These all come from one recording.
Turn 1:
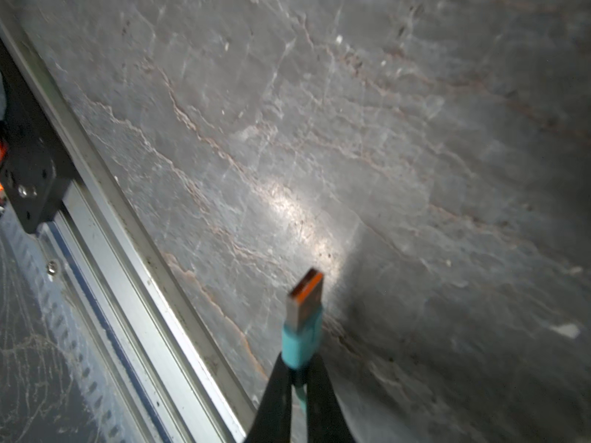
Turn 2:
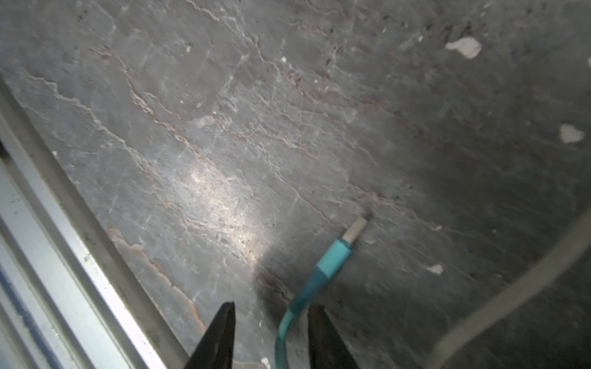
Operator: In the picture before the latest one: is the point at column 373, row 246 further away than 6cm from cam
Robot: yes
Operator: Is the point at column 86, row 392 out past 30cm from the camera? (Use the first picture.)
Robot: no
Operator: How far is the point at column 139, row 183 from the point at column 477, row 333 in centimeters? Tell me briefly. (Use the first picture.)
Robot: It comes to 17cm.
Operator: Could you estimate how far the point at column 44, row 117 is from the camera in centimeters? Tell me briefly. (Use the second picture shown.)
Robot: 13cm, roughly.
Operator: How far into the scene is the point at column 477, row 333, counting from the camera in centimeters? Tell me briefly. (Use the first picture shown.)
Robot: I'd say 8cm.
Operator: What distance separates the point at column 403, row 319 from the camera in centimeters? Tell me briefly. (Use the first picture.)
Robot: I'd say 9cm.
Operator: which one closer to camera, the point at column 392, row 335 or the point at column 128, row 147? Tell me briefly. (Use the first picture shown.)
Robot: The point at column 392, row 335 is in front.
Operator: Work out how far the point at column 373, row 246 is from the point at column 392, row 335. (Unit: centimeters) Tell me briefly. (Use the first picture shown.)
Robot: Somewhere around 3cm.
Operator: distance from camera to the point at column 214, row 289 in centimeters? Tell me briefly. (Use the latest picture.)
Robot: Somewhere near 12cm.
